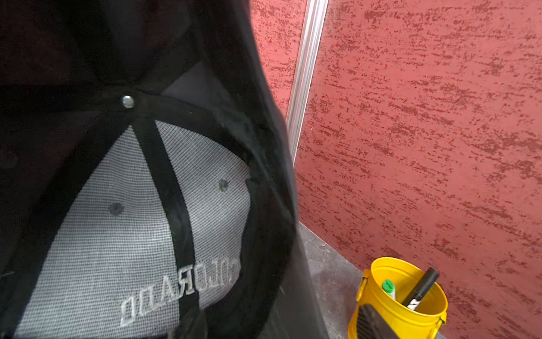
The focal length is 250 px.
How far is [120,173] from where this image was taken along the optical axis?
141 mm

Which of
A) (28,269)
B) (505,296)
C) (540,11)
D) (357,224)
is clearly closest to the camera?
(28,269)

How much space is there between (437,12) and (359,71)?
0.512 ft

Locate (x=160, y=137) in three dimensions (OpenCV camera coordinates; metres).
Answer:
(-0.064, -0.017, 0.150)

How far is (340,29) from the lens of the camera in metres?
0.551

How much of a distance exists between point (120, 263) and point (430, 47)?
1.687ft

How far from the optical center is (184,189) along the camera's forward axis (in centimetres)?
15.3

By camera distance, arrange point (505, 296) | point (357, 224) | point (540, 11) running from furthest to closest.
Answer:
1. point (357, 224)
2. point (505, 296)
3. point (540, 11)

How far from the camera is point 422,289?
0.324m

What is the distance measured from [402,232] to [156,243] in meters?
0.483

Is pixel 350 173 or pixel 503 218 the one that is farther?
pixel 350 173

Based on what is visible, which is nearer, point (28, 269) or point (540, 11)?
point (28, 269)

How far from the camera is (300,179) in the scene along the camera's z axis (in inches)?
27.36

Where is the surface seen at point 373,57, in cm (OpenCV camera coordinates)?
(20.7, -20.9, 50.0)

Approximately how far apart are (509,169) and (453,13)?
0.244 m

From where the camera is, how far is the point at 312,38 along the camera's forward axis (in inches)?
22.91

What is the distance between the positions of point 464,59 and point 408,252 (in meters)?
0.332

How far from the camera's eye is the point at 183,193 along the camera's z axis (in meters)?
0.153

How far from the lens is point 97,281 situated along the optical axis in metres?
0.129

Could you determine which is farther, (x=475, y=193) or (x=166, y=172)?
(x=475, y=193)

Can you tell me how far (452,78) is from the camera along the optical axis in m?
0.402

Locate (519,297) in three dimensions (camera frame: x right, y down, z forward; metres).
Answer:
(0.378, 0.182, 0.360)

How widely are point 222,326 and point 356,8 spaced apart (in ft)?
1.904
